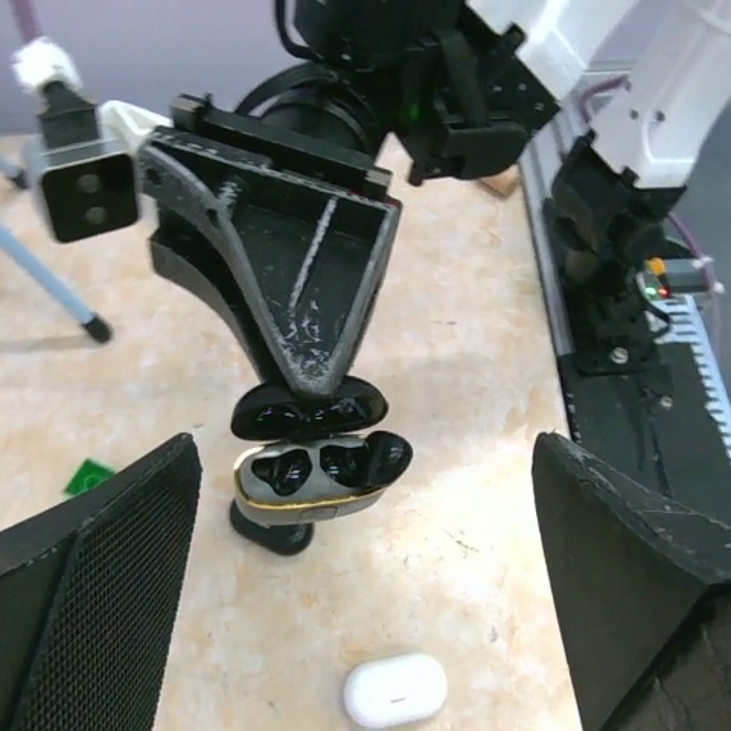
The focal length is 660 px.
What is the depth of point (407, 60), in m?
0.302
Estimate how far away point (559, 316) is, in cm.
58.6
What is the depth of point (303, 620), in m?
0.466
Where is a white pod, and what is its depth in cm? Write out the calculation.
Position in the image: (395, 692)
Opposite edges: (344, 702), (447, 681)
Size in pixels = sqrt((447 - 344)^2 + (702 - 681)^2) = 105 px
Real size ≈ 6.8 cm
Depth = focal length * real size / size in pixels = 660 * 6.8 / 105 = 42.7 cm
